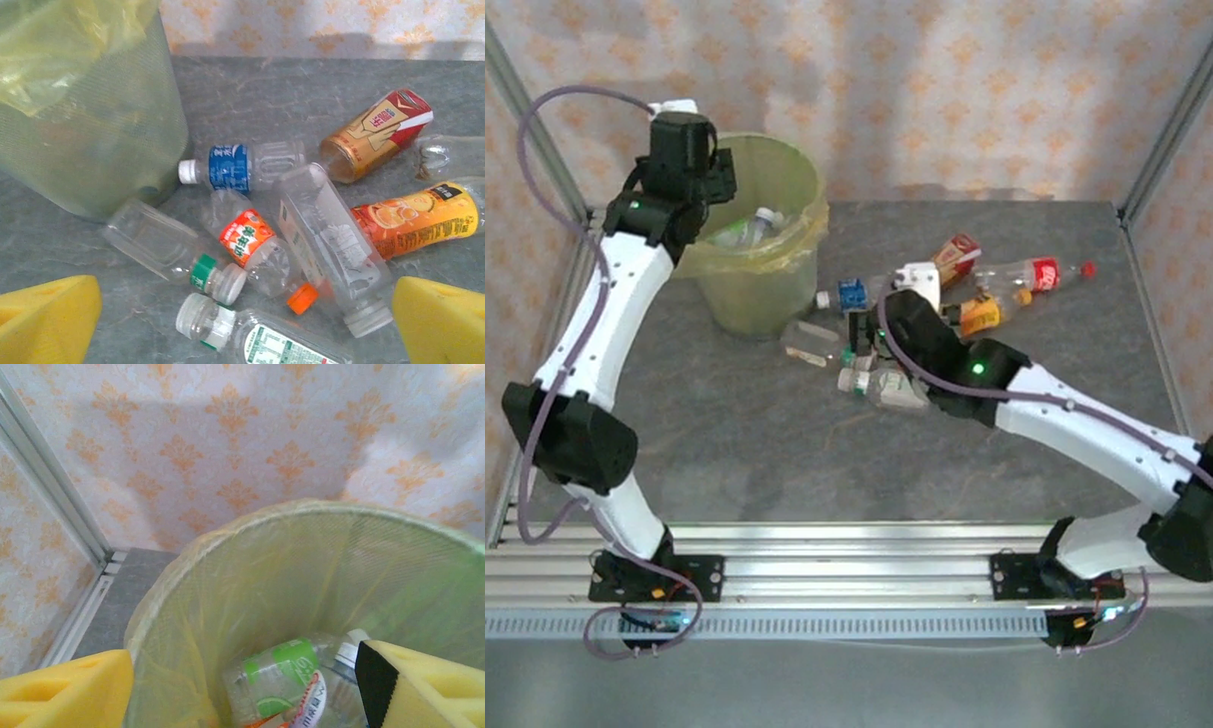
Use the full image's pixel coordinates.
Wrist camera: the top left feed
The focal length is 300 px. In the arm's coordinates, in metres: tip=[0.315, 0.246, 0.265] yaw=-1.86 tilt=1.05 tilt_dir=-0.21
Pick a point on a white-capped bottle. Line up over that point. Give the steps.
White-capped bottle: at (250, 336)
Going straight down, the gripper lands at: (273, 344)
Gap right in the picture ≈ -0.019 m
Gap up in the picture ≈ 0.006 m
Picture right, in the arm's axes = (cos(yaw), sin(yaw)) = (cos(-1.86), sin(-1.86)) = (-0.285, -0.958)
Picture up, in the arm's axes = (-sin(yaw), cos(yaw)) = (0.958, -0.285)
Move = gap right * picture right + gap up * picture up = -0.019 * (-0.285, -0.958) + 0.006 * (0.958, -0.285) = (0.011, 0.016) m
Target = tip + move = (0.315, 0.246) + (0.011, 0.016) = (0.326, 0.262) m
Distance to move = sqrt(0.011^2 + 0.016^2) = 0.019 m
Lined up before the move (within 0.02 m)? 0.019 < 0.02, so yes
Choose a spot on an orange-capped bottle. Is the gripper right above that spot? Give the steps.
Orange-capped bottle: at (270, 262)
Going straight down, the gripper lands at: (273, 344)
Gap right in the picture ≈ 0.000 m
Gap up in the picture ≈ 0.072 m
Picture right, in the arm's axes = (cos(yaw), sin(yaw)) = (cos(-1.86), sin(-1.86)) = (-0.285, -0.958)
Picture up, in the arm's axes = (-sin(yaw), cos(yaw)) = (0.958, -0.285)
Move = gap right * picture right + gap up * picture up = 0.000 * (-0.285, -0.958) + 0.072 * (0.958, -0.285) = (0.069, -0.021) m
Target = tip + move = (0.315, 0.246) + (0.069, -0.021) = (0.384, 0.225) m
Distance to move = sqrt(0.069^2 + (-0.021)^2) = 0.072 m
Lined up (within 0.02 m)? 0.072 >= 0.02, so no
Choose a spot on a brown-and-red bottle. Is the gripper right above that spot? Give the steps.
Brown-and-red bottle: at (371, 133)
Going straight down, the gripper lands at: (273, 344)
Gap right in the picture ≈ 0.130 m
Gap up in the picture ≈ 0.222 m
Picture right, in the arm's axes = (cos(yaw), sin(yaw)) = (cos(-1.86), sin(-1.86)) = (-0.285, -0.958)
Picture up, in the arm's axes = (-sin(yaw), cos(yaw)) = (0.958, -0.285)
Move = gap right * picture right + gap up * picture up = 0.130 * (-0.285, -0.958) + 0.222 * (0.958, -0.285) = (0.176, -0.188) m
Target = tip + move = (0.315, 0.246) + (0.176, -0.188) = (0.491, 0.058) m
Distance to move = sqrt(0.176^2 + (-0.188)^2) = 0.258 m
Lined up (within 0.02 m)? 0.258 >= 0.02, so no
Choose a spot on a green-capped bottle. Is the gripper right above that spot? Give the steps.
Green-capped bottle: at (163, 243)
Going straight down, the gripper lands at: (273, 344)
Gap right in the picture ≈ -0.113 m
Gap up in the picture ≈ 0.096 m
Picture right, in the arm's axes = (cos(yaw), sin(yaw)) = (cos(-1.86), sin(-1.86)) = (-0.285, -0.958)
Picture up, in the arm's axes = (-sin(yaw), cos(yaw)) = (0.958, -0.285)
Move = gap right * picture right + gap up * picture up = -0.113 * (-0.285, -0.958) + 0.096 * (0.958, -0.285) = (0.124, 0.081) m
Target = tip + move = (0.315, 0.246) + (0.124, 0.081) = (0.439, 0.327) m
Distance to move = sqrt(0.124^2 + 0.081^2) = 0.148 m
Lined up (within 0.02 m)? 0.148 >= 0.02, so no
